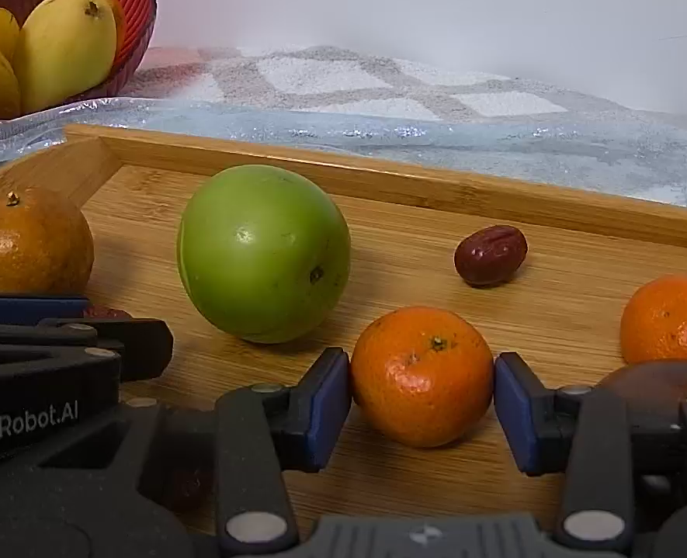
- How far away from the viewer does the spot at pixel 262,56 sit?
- 50.4 cm
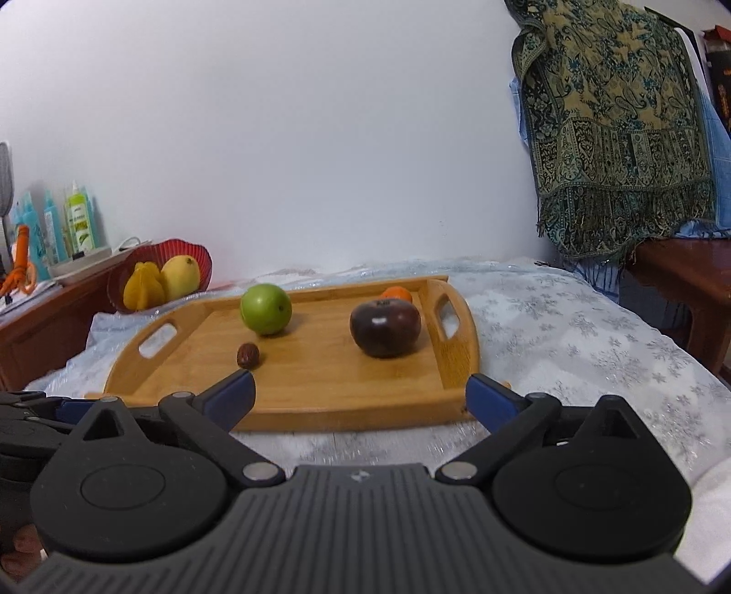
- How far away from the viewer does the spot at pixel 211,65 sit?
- 61.9 cm
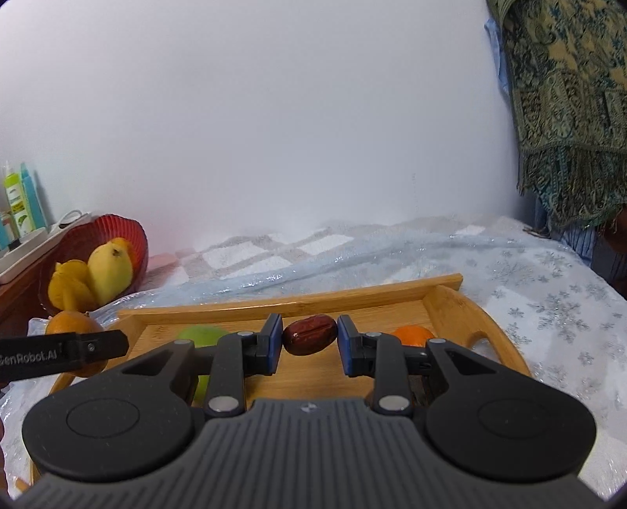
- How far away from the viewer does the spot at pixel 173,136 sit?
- 49.4 cm
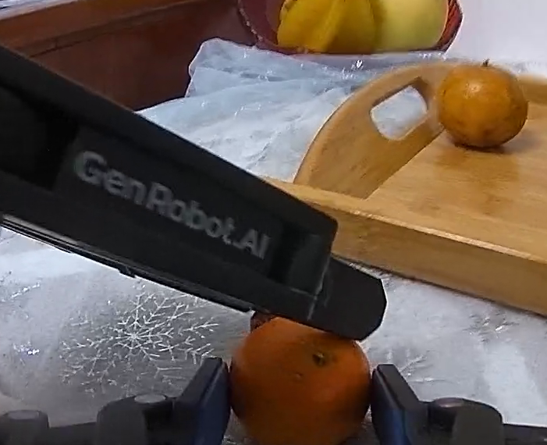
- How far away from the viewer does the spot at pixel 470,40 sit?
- 70.2 cm
